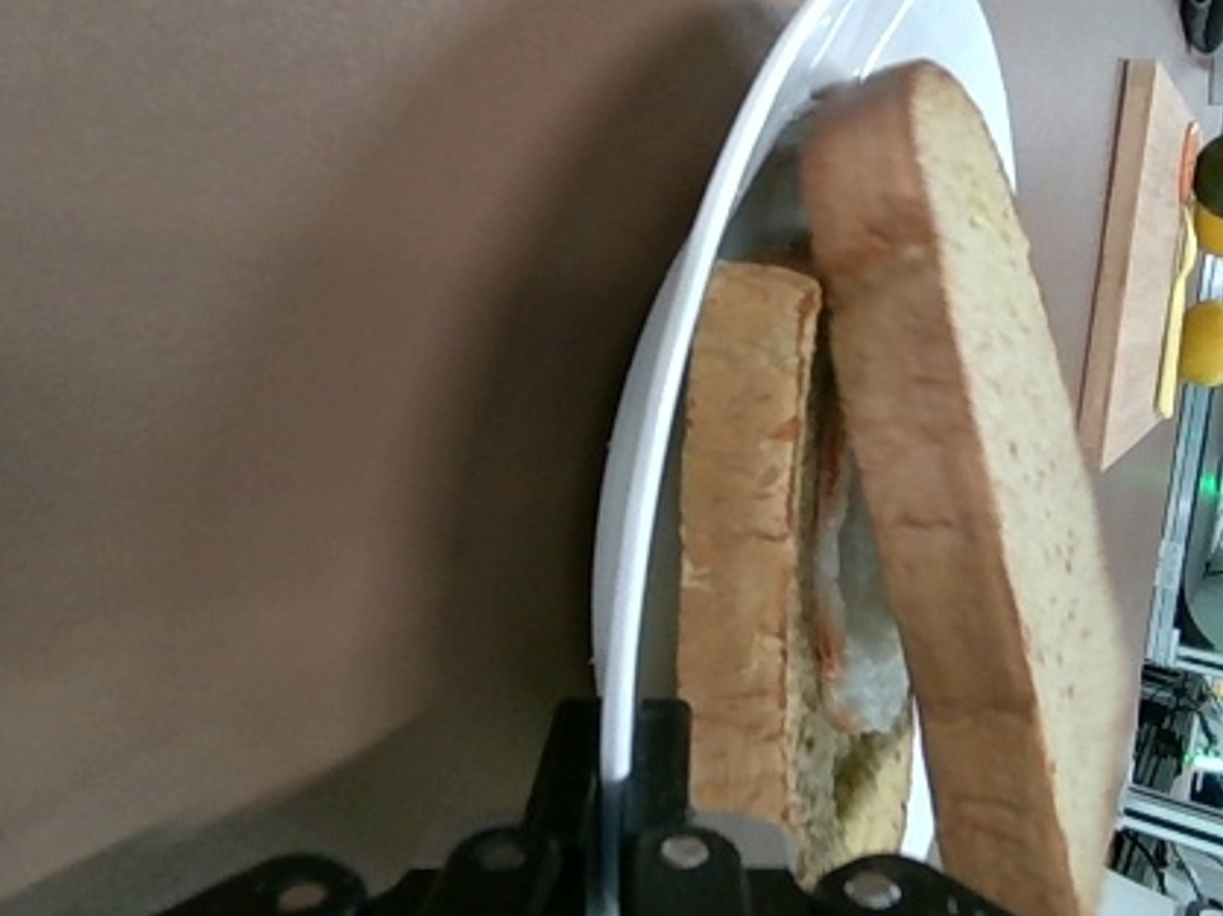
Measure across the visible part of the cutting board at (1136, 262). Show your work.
Actual size ≈ 24.4 cm
Edge pixels: (1115, 457), (1158, 61)
Apparent size = sqrt((1158 - 1115)^2 + (457 - 61)^2) = 398 px
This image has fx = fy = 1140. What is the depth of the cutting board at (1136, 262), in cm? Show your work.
Depth = focal length * actual size / apparent size = 1140 * 24.4 / 398 = 69.9 cm
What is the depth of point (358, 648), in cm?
14.6
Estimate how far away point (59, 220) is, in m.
0.104
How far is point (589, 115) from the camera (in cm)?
17.7
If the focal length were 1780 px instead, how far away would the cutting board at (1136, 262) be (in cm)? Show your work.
Depth = focal length * actual size / apparent size = 1780 * 24.4 / 398 = 109.1 cm
